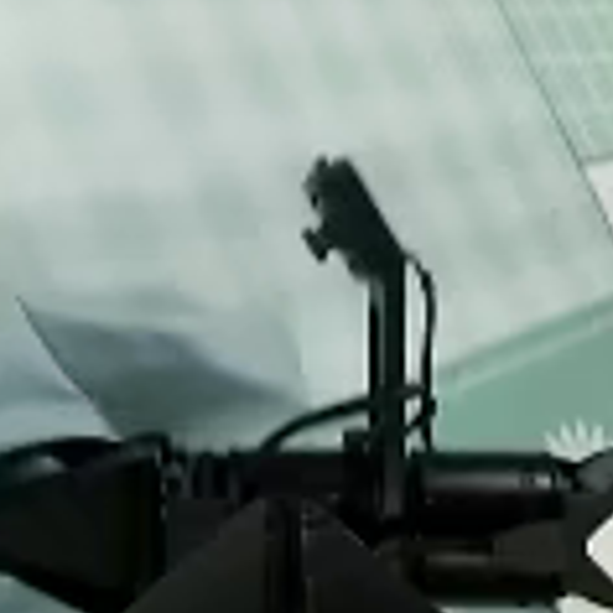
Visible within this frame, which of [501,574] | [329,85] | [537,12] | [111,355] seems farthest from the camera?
[537,12]

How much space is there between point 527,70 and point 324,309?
1.220 feet

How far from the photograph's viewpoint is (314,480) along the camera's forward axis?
1.386ft

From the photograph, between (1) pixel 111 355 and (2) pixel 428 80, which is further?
(2) pixel 428 80

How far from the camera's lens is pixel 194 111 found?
73.9cm

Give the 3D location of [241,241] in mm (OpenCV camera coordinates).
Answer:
(-37, -37, 720)

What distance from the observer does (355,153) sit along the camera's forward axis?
82.2 cm

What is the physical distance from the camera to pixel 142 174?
2.269 feet

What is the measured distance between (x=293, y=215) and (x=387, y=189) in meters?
0.10

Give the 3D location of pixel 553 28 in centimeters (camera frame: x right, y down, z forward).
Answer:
(20.9, -23.5, 106.6)

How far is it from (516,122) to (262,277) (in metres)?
0.34

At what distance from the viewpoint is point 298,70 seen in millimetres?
818

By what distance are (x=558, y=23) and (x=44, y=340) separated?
645 mm

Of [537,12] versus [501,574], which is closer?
[501,574]

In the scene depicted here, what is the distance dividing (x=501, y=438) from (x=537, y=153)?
0.27 m

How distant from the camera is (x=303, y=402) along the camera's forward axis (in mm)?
699

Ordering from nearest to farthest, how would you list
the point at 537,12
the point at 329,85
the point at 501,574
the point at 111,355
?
1. the point at 501,574
2. the point at 111,355
3. the point at 329,85
4. the point at 537,12

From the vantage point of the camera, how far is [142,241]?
671mm

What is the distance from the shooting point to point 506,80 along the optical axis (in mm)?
983

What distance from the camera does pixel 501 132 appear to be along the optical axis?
3.109ft

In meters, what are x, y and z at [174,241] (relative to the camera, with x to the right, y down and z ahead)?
(-0.072, -0.036, 0.686)

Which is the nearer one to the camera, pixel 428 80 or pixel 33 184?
pixel 33 184

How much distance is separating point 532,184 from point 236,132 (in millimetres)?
287
